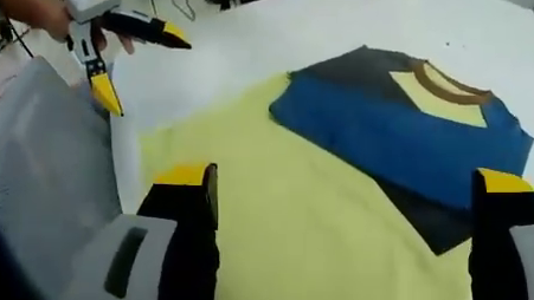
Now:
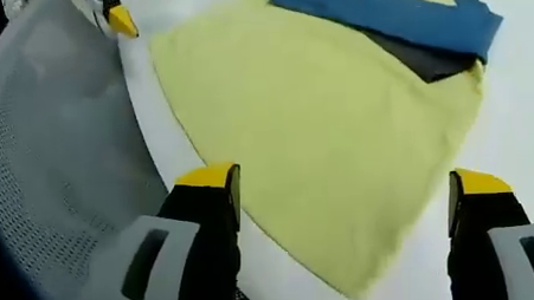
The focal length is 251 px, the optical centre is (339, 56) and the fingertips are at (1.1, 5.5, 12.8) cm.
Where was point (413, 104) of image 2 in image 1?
[419, 281]
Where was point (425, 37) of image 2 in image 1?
[444, 190]
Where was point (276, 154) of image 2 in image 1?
out of view
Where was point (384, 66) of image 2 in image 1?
[391, 229]
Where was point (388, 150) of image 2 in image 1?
out of view
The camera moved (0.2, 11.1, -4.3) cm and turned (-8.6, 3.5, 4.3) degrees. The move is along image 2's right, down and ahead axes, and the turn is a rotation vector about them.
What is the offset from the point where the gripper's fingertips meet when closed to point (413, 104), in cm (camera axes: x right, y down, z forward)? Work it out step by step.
Same point in image 1: (419, 281)
Lens distortion: too large to triangulate
Estimated depth: about 20.4 cm
Right of the camera: about 6.3 cm
Down from the camera: about 4.1 cm
From the fingertips = (right, down, depth) - fingertips = (6.3, 4.1, 20.4) - (1.1, 5.5, 12.8) = (5.2, -1.4, 7.6) cm
Between the fingers? no
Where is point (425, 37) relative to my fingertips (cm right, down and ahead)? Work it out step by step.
Same point in image 1: (444, 190)
Lens distortion: too large to triangulate
Estimated depth: about 26.8 cm
Right of the camera: about 9.6 cm
Down from the camera: about -2.1 cm
From the fingertips = (right, down, depth) - fingertips = (9.6, -2.1, 26.8) - (1.1, 5.5, 12.8) = (8.5, -7.6, 14.0) cm
Between the fingers? no
